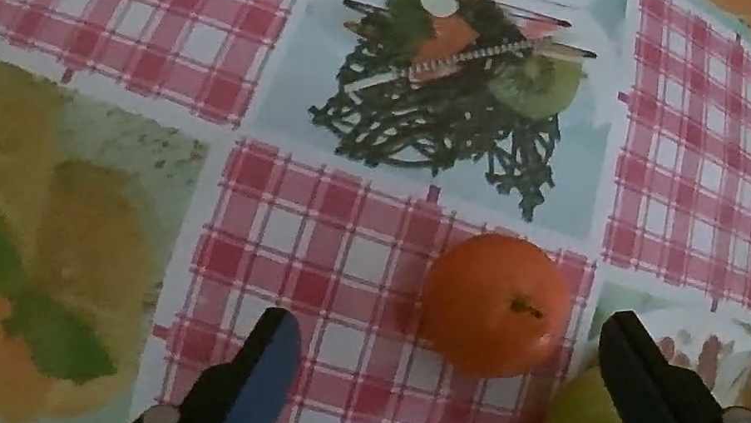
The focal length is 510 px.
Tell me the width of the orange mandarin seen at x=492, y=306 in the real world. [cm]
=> 3.9
